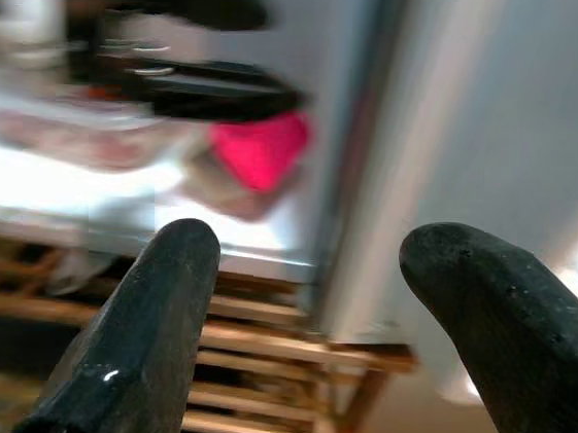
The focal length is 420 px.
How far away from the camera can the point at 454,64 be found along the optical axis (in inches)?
5.70

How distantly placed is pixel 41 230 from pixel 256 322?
0.181 metres

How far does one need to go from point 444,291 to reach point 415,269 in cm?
1.0

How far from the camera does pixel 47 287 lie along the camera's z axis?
1.019 ft

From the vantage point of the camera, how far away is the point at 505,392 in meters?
0.069

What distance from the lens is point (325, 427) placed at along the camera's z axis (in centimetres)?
41.6

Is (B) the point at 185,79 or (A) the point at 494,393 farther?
(B) the point at 185,79

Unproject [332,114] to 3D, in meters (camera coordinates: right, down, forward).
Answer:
(0.024, -0.056, 0.227)

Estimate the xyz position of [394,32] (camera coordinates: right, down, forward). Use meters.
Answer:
(0.041, -0.072, 0.160)

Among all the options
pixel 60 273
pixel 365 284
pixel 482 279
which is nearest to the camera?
pixel 482 279

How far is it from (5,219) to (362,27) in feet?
0.975

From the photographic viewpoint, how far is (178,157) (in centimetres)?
36.3

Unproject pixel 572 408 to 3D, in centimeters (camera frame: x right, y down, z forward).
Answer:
(3.9, 2.6, 5.7)

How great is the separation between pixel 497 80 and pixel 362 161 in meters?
0.066

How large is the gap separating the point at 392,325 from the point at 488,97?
14.5 centimetres

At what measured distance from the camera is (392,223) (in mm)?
195

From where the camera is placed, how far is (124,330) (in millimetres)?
59

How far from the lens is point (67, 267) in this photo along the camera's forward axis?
31.4cm

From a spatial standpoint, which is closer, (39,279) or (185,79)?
(185,79)

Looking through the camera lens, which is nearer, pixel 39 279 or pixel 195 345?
pixel 195 345

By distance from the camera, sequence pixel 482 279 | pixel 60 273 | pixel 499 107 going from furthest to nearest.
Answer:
pixel 60 273, pixel 499 107, pixel 482 279

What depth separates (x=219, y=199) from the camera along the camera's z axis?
0.320 metres

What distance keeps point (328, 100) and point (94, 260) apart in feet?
0.723
